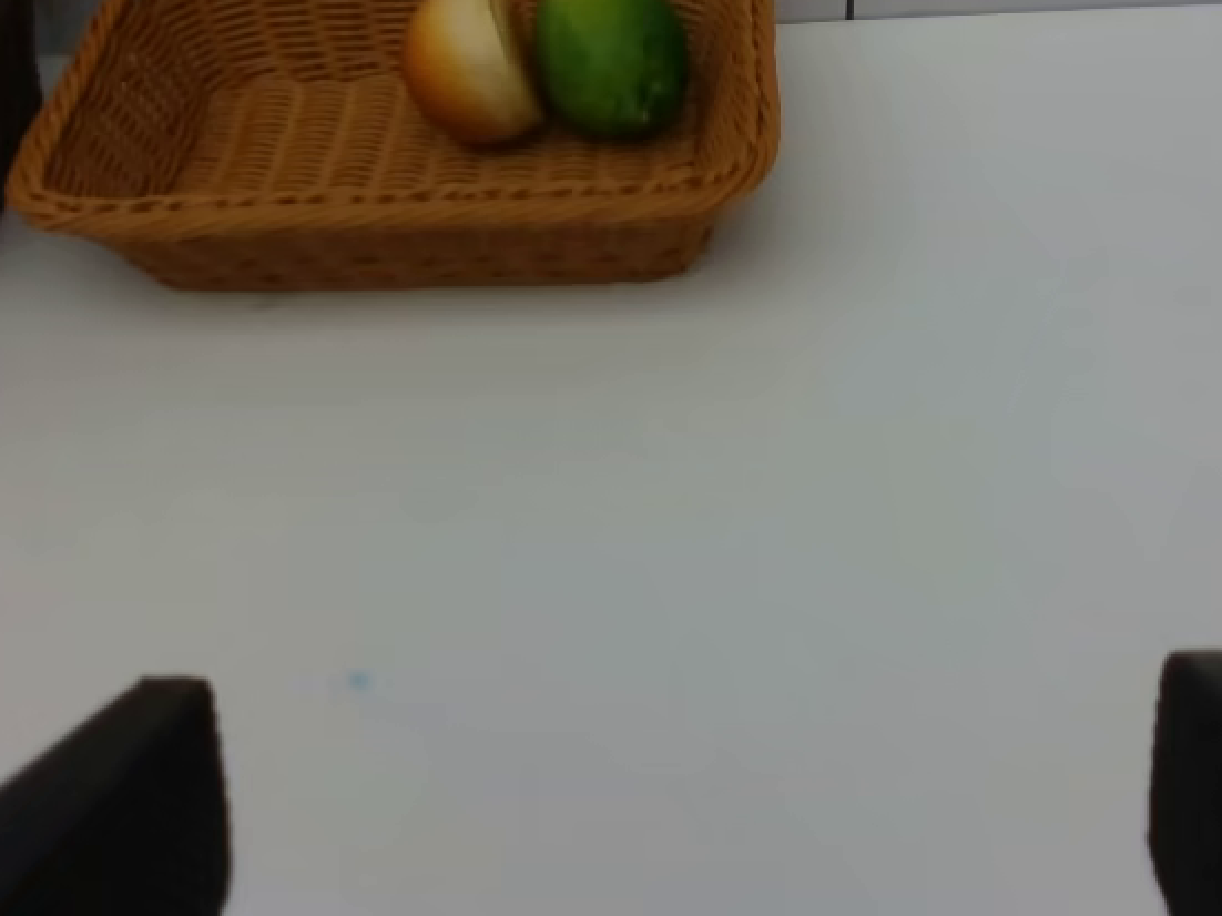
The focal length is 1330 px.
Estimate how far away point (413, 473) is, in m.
0.456
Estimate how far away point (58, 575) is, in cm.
43.7
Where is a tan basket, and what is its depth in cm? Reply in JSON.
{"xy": [231, 134], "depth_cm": 58.5}
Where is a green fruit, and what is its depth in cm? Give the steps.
Location: (611, 38)
Endpoints: (537, 52), (686, 52)
Size in the image = 686 - 537 = 149 px
Actual size ~ 6.0 cm
Distance = focal length * actual size / size in the image = 1330 * 6.0 / 149 = 53.6 cm
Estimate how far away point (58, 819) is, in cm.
9.3
